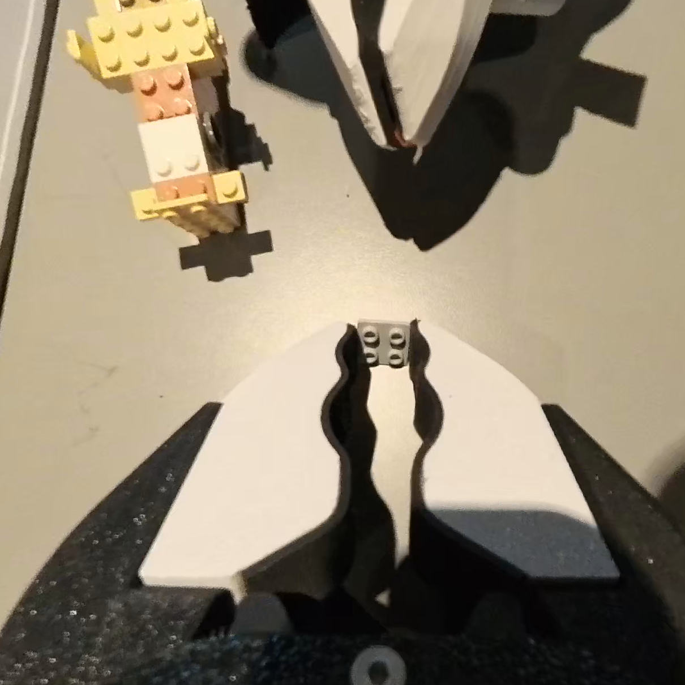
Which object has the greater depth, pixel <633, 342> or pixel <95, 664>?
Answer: I'd go with pixel <633, 342>.
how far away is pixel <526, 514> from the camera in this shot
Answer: Maybe 6.8 cm.
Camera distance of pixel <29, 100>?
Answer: Approximately 18.5 cm.
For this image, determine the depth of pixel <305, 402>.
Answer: I'd estimate 9.5 cm.
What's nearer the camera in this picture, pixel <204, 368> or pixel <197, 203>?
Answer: Pixel <197, 203> is closer.
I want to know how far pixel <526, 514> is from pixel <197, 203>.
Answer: It comes to 11.4 cm.
